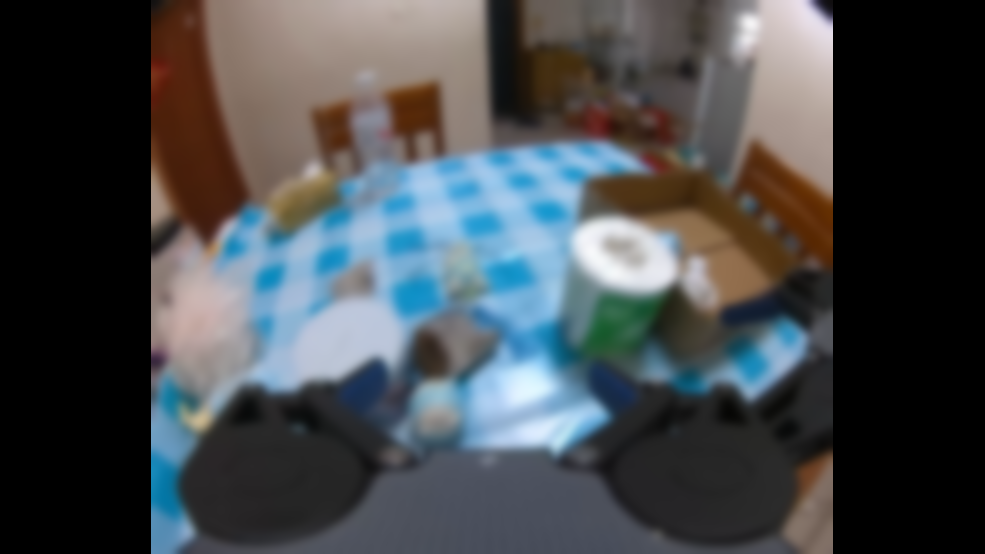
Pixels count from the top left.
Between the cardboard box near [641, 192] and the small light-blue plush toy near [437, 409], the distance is forty-one centimetres.
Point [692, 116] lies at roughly three hundred four centimetres from the camera.
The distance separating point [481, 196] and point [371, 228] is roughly eighteen centimetres.
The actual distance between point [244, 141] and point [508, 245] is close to two hundred ten centimetres.
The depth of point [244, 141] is one hundred forty-four centimetres.
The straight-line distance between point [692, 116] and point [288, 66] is four hundred twenty-nine centimetres.
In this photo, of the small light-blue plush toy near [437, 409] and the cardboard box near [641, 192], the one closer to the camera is the small light-blue plush toy.
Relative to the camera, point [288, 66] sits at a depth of one hundred twenty-six centimetres.
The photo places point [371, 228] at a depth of forty-six centimetres.
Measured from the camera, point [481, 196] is fifty-one centimetres away.
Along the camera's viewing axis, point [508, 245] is forty-one centimetres out.
